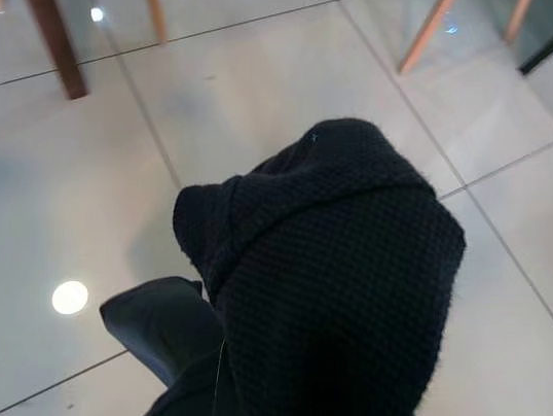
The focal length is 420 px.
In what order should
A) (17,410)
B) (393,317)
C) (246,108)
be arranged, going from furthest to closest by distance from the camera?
(246,108) > (17,410) > (393,317)

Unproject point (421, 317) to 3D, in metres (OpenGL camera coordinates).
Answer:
(0.027, -0.020, -0.078)

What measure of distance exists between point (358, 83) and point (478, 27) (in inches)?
17.42

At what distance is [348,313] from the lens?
0.076 m

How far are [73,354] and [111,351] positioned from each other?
0.062 meters

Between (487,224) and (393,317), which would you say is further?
(487,224)

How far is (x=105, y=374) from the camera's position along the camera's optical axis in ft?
2.302

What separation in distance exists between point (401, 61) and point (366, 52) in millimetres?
98

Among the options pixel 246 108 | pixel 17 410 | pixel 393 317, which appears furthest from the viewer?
pixel 246 108

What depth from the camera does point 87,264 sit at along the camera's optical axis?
2.532 feet

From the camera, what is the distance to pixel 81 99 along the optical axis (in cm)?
88.1

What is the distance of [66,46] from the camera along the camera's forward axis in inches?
31.56

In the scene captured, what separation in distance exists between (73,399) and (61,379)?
43 millimetres

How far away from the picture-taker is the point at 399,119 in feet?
3.396

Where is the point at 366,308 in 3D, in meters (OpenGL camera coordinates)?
(0.016, -0.018, -0.076)

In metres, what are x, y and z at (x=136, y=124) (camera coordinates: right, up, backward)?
(-0.298, 0.178, -0.886)

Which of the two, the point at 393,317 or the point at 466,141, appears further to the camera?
the point at 466,141

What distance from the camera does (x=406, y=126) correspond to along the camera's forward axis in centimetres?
103.4

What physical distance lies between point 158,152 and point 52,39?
0.930ft

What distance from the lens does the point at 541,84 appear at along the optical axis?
1150mm

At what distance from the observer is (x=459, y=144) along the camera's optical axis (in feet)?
3.446

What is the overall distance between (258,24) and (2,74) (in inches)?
22.98
